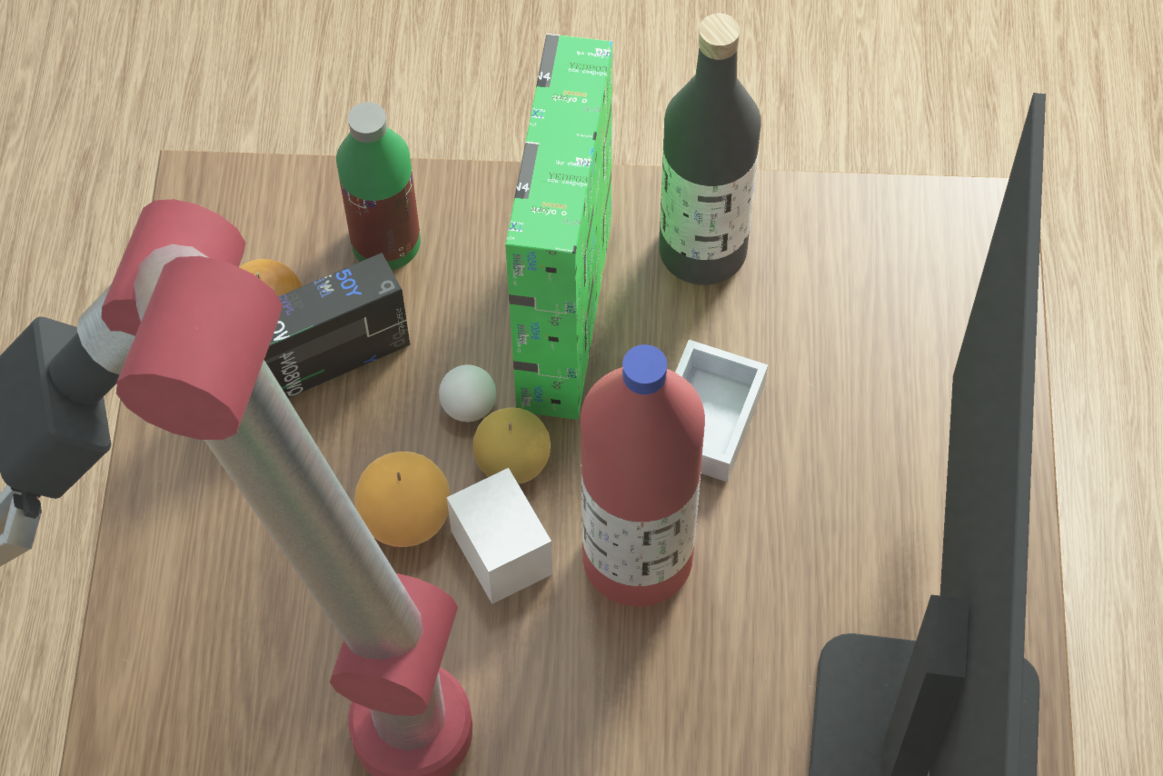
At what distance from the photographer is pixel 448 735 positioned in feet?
5.53

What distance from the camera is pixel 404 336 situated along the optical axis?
6.141 feet

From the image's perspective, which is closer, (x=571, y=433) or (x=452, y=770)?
(x=452, y=770)

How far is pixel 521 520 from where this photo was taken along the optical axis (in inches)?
68.53

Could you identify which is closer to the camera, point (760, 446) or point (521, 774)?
point (521, 774)

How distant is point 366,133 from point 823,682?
1.825 ft

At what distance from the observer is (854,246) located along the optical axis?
1.93 meters

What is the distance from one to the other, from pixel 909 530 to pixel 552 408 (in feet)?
1.00

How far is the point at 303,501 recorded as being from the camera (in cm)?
134.8

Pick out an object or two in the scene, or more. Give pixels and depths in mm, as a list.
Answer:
- block (500, 535): 1735 mm
- bottle (709, 164): 1756 mm

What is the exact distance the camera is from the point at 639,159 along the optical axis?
2.82 m

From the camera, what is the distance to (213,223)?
56.12 inches

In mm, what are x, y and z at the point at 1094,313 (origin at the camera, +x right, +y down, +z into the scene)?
(616, -89, 2705)

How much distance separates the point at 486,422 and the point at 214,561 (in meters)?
0.24

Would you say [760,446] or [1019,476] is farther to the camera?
[760,446]

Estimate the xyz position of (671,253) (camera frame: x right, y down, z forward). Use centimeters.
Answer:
(7.6, -11.3, 189.4)

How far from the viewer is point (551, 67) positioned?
1.71 metres

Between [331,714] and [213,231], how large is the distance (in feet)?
1.53
